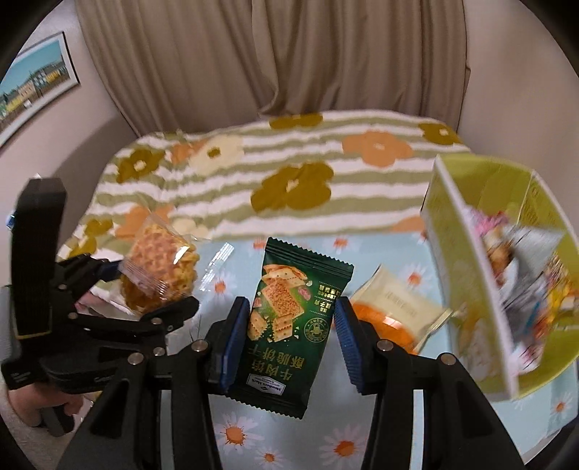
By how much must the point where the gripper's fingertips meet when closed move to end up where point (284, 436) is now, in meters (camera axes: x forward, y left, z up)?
(0.062, 0.008, -0.187)

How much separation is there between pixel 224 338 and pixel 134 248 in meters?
0.15

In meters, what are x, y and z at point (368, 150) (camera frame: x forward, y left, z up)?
(0.792, -0.309, 0.388)

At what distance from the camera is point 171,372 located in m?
0.06

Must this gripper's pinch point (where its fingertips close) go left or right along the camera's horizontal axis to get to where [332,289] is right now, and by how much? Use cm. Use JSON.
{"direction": "right", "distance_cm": 2.2}

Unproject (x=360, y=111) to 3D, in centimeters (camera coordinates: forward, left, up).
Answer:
(96.6, -36.2, 70.8)

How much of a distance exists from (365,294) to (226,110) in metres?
1.41

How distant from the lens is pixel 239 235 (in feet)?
1.95

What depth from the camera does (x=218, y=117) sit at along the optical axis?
1.23 m

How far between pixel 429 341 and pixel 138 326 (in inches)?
12.00

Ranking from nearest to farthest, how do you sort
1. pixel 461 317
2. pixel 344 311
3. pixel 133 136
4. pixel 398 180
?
1. pixel 344 311
2. pixel 461 317
3. pixel 398 180
4. pixel 133 136

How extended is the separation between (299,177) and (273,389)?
717mm

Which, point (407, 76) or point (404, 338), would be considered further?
point (407, 76)

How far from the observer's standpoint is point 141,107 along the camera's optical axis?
3.393 feet

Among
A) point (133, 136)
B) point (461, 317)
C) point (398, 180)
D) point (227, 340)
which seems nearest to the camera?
point (227, 340)

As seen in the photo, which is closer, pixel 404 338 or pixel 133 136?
pixel 404 338

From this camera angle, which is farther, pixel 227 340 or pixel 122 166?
pixel 122 166

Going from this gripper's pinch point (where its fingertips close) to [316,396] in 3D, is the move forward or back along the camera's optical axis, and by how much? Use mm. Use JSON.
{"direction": "forward", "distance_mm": 89}

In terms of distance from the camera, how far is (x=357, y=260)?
31.8 centimetres

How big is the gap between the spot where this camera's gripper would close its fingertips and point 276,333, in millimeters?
23

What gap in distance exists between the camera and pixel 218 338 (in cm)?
8.0

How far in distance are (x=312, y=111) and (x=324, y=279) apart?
1352mm

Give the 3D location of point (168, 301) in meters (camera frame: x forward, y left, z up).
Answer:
(0.152, 0.096, -0.043)

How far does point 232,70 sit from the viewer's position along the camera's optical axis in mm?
945

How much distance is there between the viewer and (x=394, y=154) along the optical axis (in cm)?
75.7

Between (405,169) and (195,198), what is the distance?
2.620ft

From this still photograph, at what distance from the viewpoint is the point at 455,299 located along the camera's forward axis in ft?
0.70
